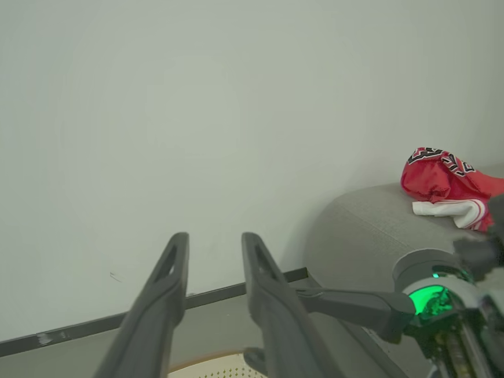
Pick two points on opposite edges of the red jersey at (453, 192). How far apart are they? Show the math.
Real size ≈ 11.5 cm
Opposite edges: (442, 216), (467, 163)
Size in the image = √((467 − 442)² + (216 − 163)²) = 59 px
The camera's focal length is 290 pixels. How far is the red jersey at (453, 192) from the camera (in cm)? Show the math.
Depth = focal length × real size ÷ size in the image = 290 × 11.5 ÷ 59 = 56.5 cm
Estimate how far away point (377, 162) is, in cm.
77.7
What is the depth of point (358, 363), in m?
0.67
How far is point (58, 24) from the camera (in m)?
0.42
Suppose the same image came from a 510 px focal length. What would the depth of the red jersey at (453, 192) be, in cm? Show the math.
Depth = focal length × real size ÷ size in the image = 510 × 11.5 ÷ 59 = 99.4 cm
